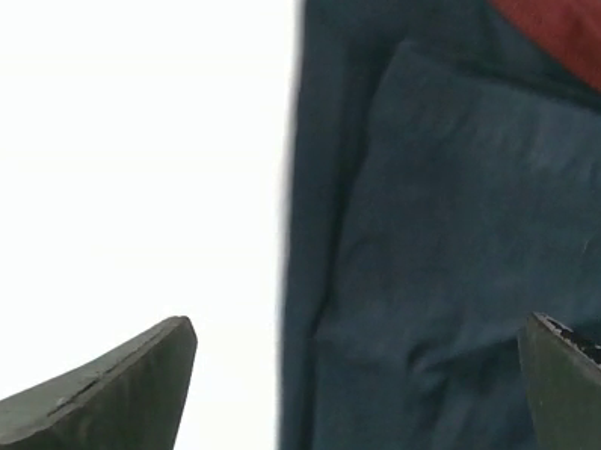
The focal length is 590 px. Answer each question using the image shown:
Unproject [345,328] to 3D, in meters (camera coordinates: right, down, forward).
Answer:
(0.016, 0.037, 0.208)

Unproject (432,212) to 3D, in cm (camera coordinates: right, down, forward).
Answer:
(4.6, -0.4, 20.3)

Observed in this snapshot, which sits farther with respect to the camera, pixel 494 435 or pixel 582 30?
pixel 494 435

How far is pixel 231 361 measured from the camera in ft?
0.682

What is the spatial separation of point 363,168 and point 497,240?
0.054 metres

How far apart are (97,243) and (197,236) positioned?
0.102 ft

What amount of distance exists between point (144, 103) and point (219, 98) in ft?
0.077

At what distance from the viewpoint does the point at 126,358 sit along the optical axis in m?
0.115

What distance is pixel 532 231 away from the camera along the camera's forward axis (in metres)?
0.201

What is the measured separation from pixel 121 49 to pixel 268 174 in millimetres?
59

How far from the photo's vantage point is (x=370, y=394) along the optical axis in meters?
0.212

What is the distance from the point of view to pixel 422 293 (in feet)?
0.686

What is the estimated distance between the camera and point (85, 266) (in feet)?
0.645

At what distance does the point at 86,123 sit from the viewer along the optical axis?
0.193 meters

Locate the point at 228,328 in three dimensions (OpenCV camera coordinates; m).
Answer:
(-0.025, 0.036, 0.207)

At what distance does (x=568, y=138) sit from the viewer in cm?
19.0

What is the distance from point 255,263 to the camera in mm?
206

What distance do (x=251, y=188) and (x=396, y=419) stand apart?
0.328 feet

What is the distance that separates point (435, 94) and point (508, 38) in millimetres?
32
